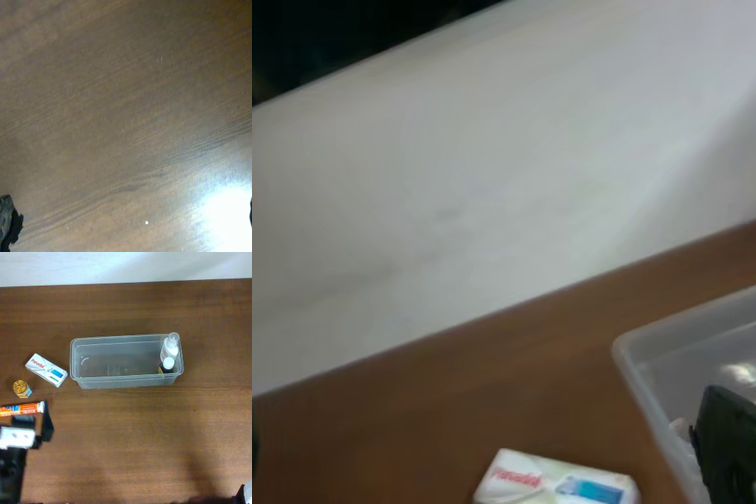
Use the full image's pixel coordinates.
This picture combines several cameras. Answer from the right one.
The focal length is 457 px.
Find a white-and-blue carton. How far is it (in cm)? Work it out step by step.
Location: (556, 482)
Opposite edges: (483, 476), (629, 476)
Apparent size = 629 - 483 = 146 px
Physical size ≈ 12.1 cm
Distance = focal length · physical size / apparent size = 457 · 12.1 / 146 = 37.9 cm
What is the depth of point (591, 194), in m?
0.630
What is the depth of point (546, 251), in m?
0.661
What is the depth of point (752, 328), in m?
0.391
